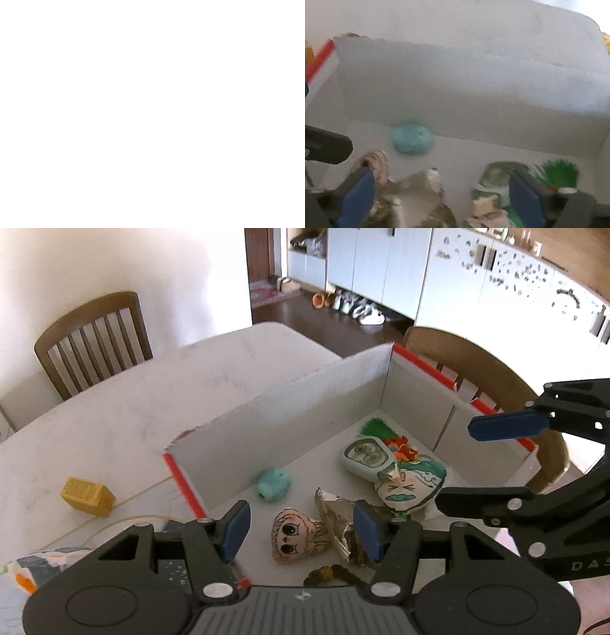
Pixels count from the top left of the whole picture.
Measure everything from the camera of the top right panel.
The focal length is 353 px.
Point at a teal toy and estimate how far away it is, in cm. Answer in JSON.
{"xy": [410, 138], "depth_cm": 34.5}
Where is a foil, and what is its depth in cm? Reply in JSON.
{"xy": [413, 220], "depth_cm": 24.7}
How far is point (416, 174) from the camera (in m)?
0.32
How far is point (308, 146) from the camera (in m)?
0.17
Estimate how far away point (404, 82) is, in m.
0.33
